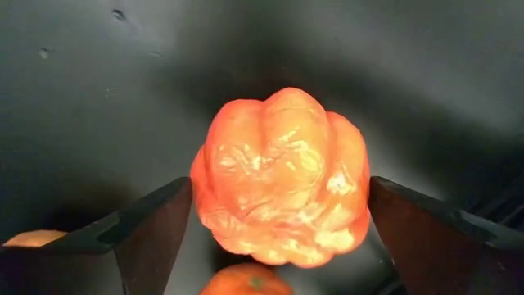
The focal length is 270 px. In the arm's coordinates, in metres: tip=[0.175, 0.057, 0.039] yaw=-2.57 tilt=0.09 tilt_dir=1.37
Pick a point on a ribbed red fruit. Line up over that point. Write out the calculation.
Ribbed red fruit: pixel (282, 188)
Going straight down, the gripper lands at: (285, 191)
Error right in the image ≈ -0.002 m
Error up in the image ≈ 0.012 m
Image right, in the arm's axes = (cos(yaw), sin(yaw)) = (cos(-2.57), sin(-2.57)) = (-0.841, -0.541)
Image up, in the arm's axes = (-sin(yaw), cos(yaw)) = (0.541, -0.841)
Move = error right × image right + error up × image up = -0.002 × (-0.841, -0.541) + 0.012 × (0.541, -0.841) = (0.008, -0.009) m
Target = tip + move = (0.175, 0.057) + (0.008, -0.009) = (0.183, 0.048) m
Length of the move = √(0.008² + (-0.009)²) = 0.012 m
Lined up before moving (within 0.02 m)? 0.012 < 0.02, so yes
